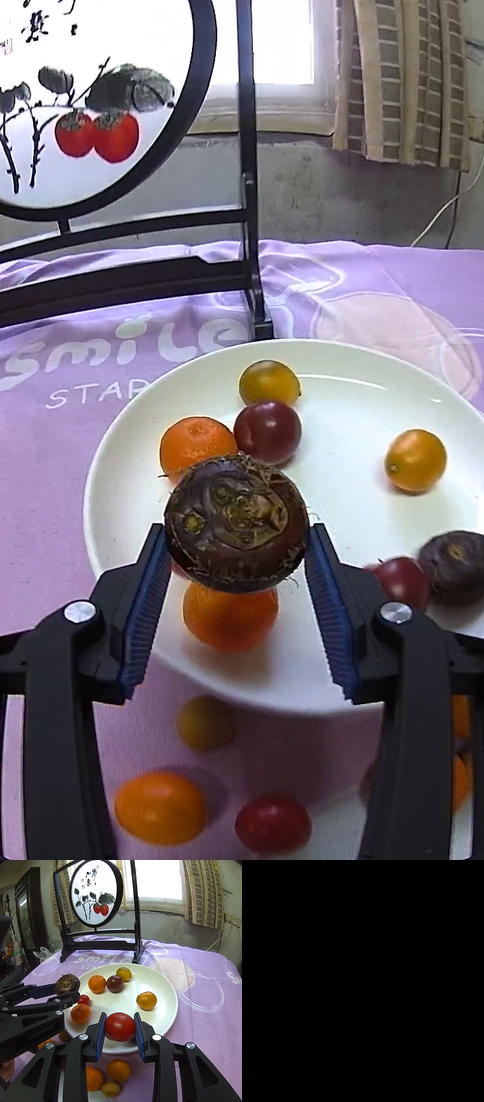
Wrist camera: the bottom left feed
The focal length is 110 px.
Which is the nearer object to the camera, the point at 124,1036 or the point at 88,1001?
the point at 124,1036

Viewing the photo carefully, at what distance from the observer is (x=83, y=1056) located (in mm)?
60

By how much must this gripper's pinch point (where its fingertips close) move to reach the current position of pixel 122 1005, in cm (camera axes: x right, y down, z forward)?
(0.3, 1.1, 12.5)

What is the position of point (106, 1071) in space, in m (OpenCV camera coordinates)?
(-0.021, 0.135, 0.133)

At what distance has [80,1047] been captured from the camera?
0.06 m

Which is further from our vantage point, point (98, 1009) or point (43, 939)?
point (43, 939)

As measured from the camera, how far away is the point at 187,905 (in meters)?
0.59

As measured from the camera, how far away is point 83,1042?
0.227 ft

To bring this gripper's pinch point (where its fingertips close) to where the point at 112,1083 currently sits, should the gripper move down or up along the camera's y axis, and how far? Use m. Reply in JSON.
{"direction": "down", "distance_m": 0.105}

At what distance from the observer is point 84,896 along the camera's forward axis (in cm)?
34.2

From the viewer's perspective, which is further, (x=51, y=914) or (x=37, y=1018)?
(x=51, y=914)

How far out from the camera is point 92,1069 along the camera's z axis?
0.13 meters

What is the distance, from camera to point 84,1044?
0.225 feet

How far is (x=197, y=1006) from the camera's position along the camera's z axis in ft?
0.72

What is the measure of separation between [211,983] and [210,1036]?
0.17 m

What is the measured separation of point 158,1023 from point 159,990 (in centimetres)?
9.2

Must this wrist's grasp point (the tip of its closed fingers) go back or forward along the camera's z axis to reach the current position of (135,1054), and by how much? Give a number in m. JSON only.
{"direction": "forward", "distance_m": 0.040}

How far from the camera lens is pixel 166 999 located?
9.36 inches

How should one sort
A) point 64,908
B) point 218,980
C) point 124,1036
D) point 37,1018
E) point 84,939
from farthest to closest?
point 64,908
point 84,939
point 218,980
point 124,1036
point 37,1018

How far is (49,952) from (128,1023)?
1265mm

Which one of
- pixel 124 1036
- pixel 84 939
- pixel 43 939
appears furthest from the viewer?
pixel 43 939

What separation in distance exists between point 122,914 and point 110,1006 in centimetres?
93.1

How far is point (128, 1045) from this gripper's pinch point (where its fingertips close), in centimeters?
7.5

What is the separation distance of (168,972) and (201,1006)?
142 millimetres

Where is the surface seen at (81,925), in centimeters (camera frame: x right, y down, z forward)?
(-42.5, -60.8, 109.6)

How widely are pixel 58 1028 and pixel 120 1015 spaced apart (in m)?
0.06

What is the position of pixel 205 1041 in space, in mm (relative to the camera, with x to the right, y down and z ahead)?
(167, 115, 156)
